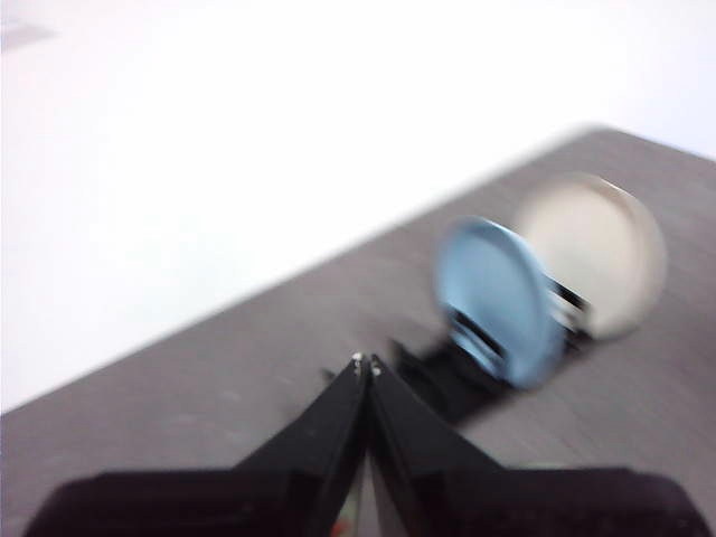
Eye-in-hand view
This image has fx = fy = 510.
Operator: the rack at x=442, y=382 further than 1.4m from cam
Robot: No.
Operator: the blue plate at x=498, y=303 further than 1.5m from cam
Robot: No.
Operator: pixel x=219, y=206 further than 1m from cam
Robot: No.
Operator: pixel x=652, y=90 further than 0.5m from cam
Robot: Yes.
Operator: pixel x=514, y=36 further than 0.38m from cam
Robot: Yes.
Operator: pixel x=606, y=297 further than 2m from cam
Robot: No.
